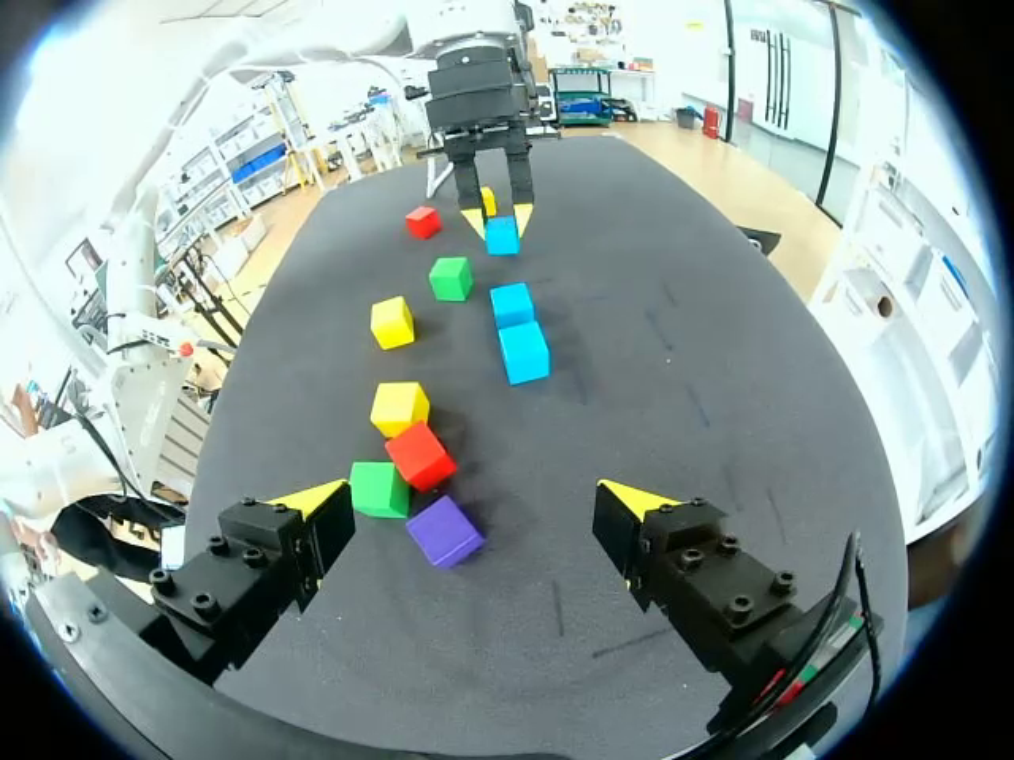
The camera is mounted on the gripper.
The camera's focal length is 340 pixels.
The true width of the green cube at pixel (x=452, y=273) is 3.8 centimeters.
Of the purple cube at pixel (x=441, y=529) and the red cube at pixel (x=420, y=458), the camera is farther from the red cube.
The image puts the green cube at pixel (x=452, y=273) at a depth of 29.4 centimeters.
